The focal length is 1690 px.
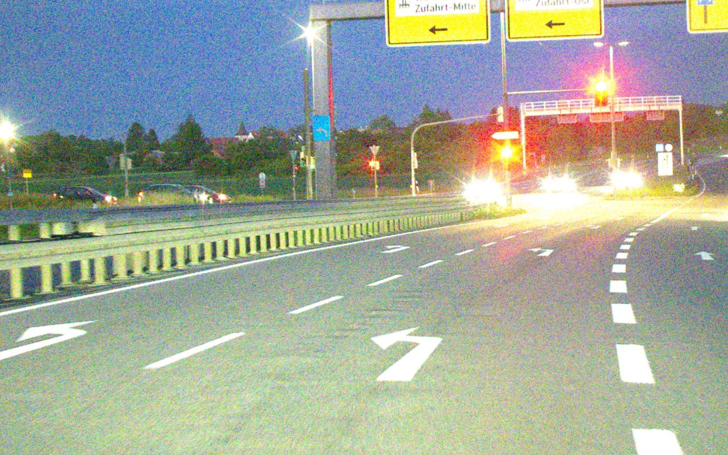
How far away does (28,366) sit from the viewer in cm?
1442

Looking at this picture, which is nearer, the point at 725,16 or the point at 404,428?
the point at 404,428

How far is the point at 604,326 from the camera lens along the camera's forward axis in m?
19.9

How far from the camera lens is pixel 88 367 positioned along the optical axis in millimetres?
14380

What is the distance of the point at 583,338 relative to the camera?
18.1m

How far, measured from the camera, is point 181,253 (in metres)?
29.9

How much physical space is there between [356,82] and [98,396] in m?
37.1

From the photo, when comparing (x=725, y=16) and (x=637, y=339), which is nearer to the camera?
(x=637, y=339)

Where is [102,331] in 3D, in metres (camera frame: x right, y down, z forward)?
(-2.76, 1.08, 17.84)

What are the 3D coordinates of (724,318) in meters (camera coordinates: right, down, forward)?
(4.60, 1.15, 21.58)

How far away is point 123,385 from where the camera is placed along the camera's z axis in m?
13.2

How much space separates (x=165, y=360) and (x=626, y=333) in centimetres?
613

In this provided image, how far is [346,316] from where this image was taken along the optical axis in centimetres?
2064

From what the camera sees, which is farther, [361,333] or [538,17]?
[538,17]

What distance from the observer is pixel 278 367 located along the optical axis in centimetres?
1464

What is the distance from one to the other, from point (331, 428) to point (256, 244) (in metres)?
25.3

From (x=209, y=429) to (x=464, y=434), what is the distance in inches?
63.5

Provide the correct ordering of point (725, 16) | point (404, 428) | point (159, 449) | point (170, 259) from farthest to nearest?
point (725, 16) > point (170, 259) > point (404, 428) > point (159, 449)

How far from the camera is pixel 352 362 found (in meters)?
15.1

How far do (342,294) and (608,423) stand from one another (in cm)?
1402

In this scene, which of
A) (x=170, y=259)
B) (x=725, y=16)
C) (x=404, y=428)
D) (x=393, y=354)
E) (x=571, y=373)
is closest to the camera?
(x=404, y=428)

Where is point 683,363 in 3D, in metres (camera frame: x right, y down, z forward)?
(2.96, 1.25, 15.68)

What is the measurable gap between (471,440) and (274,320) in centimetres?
952
